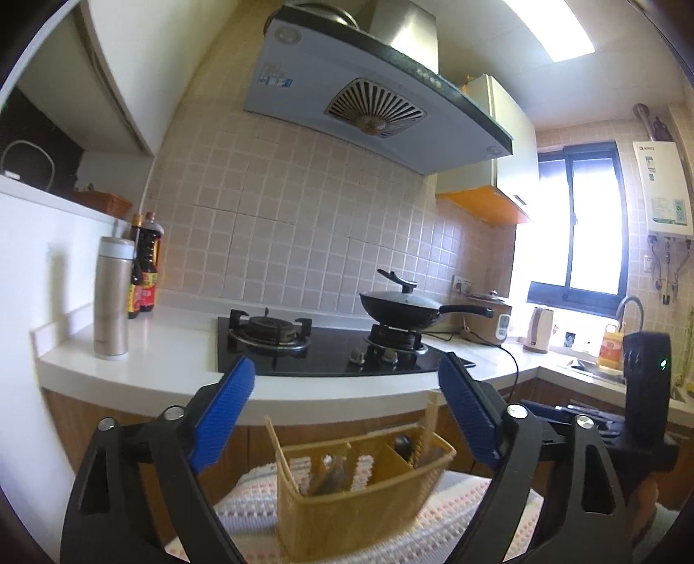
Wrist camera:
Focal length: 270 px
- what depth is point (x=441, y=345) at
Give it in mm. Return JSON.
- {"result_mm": 998}
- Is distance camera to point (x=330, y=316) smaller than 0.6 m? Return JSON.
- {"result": false}
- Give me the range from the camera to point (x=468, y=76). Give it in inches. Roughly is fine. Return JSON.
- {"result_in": 39}
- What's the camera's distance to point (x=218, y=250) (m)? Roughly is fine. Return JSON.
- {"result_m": 0.84}
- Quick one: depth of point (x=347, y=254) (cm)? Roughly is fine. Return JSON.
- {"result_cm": 106}
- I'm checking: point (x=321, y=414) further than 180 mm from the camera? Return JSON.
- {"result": true}
